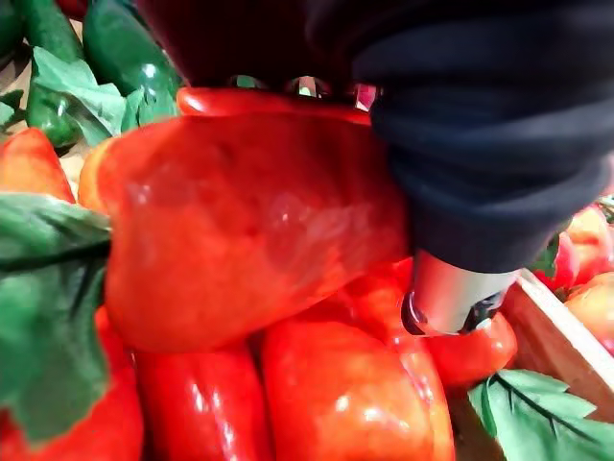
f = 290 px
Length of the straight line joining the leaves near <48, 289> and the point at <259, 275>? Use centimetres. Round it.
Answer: That's roughly 4 cm.
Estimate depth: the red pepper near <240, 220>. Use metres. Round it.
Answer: Estimated at 0.06 m.
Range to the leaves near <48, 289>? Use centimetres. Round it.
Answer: About 6 cm.
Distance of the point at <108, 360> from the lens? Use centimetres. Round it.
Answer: Looks like 6 cm.
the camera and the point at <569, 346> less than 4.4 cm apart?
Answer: no
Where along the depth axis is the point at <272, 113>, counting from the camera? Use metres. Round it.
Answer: Depth: 0.07 m.
